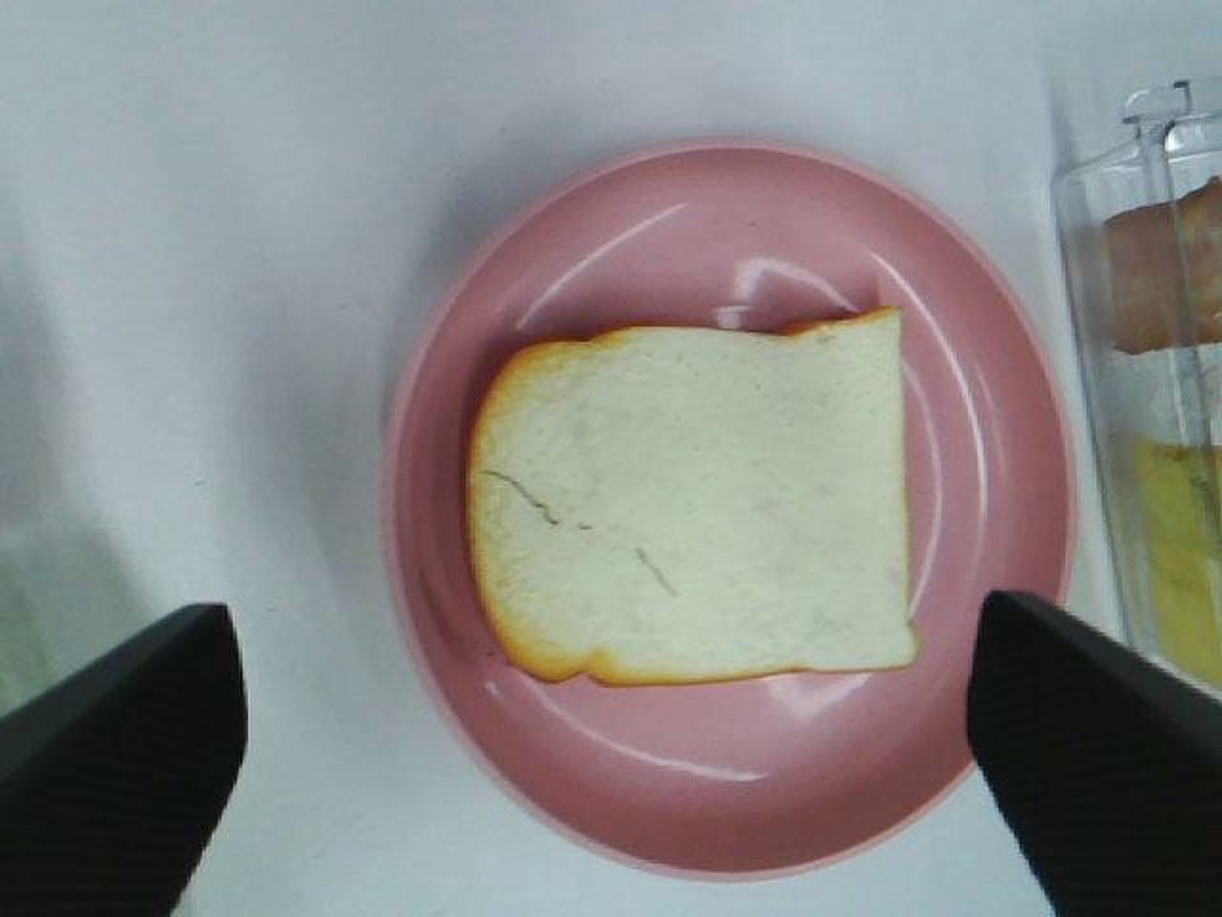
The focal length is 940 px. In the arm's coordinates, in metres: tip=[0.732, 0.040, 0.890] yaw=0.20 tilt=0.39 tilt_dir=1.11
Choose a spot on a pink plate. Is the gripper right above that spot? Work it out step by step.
Pink plate: pixel (783, 772)
Going straight down, the gripper lands at: (471, 504)
Offset right in the image ~ 0.098 m
Offset up in the image ~ -0.085 m
Image right, in the arm's axes = (cos(yaw), sin(yaw)) = (cos(0.20), sin(0.20)) = (0.980, 0.199)
Image up, in the arm's axes = (-sin(yaw), cos(yaw)) = (-0.199, 0.980)
Move = offset right * image right + offset up * image up = 0.098 * (0.980, 0.199) + (-0.085) * (-0.199, 0.980) = (0.113, -0.064) m
New position = tip + move = (0.732, 0.040) + (0.113, -0.064) = (0.845, -0.024) m
Length of the move = sqrt(0.113**2 + (-0.064)**2) = 0.130 m
Lined up (within 0.02 m)? 0.130 >= 0.02, so no
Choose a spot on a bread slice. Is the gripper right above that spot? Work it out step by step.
Bread slice: pixel (690, 505)
Going straight down, the gripper lands at: (471, 504)
Offset right in the image ~ 0.060 m
Offset up in the image ~ 0.000 m
Image right, in the arm's axes = (cos(yaw), sin(yaw)) = (cos(0.20), sin(0.20)) = (0.980, 0.199)
Image up, in the arm's axes = (-sin(yaw), cos(yaw)) = (-0.199, 0.980)
Move = offset right * image right + offset up * image up = 0.060 * (0.980, 0.199) + 0.000 * (-0.199, 0.980) = (0.059, 0.012) m
New position = tip + move = (0.732, 0.040) + (0.059, 0.012) = (0.791, 0.052) m
Length of the move = sqrt(0.059**2 + 0.012**2) = 0.060 m
Lined up (within 0.02 m)? 0.060 >= 0.02, so no
